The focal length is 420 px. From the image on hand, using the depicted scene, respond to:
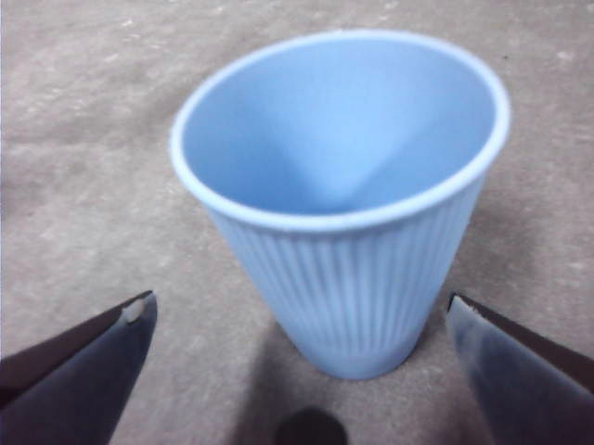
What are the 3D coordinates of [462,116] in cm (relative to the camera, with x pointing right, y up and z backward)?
(4.3, 2.8, -11.4)

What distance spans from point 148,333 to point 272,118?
78 millimetres

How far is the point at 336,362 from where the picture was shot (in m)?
0.151

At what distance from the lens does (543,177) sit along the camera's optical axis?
0.740 feet

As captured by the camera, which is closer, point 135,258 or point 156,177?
point 135,258

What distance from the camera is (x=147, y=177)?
26.9 cm

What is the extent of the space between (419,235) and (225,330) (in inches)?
4.84

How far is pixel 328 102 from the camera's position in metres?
0.142

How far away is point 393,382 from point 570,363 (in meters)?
0.083

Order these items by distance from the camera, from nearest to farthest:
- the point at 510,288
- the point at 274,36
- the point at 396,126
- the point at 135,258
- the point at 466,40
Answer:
the point at 396,126, the point at 510,288, the point at 135,258, the point at 466,40, the point at 274,36

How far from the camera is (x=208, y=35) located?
40.5cm

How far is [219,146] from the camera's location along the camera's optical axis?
0.122m

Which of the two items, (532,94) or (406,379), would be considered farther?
(532,94)

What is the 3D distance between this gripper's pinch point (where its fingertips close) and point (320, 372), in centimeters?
5.0

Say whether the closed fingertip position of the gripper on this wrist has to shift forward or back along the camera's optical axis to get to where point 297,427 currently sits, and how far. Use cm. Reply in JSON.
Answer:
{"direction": "forward", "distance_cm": 2.2}

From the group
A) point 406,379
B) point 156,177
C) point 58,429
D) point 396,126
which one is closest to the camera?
point 58,429

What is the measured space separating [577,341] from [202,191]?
158 mm

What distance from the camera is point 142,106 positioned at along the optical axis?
1.077ft

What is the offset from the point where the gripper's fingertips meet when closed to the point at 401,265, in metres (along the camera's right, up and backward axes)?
(0.023, 0.016, 0.036)

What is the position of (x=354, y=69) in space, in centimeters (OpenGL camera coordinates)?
(1.6, 4.8, -13.3)

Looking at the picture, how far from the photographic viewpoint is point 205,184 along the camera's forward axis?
0.102 m

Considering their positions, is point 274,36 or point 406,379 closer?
point 406,379

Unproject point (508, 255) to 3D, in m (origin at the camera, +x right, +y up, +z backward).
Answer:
(0.095, -0.016, -0.195)

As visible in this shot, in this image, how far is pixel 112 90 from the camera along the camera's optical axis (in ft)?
1.157

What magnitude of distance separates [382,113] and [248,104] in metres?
0.044

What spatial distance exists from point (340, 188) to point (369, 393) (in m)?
0.080

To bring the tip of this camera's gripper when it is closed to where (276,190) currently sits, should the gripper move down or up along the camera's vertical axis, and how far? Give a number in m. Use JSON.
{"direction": "up", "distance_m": 0.037}
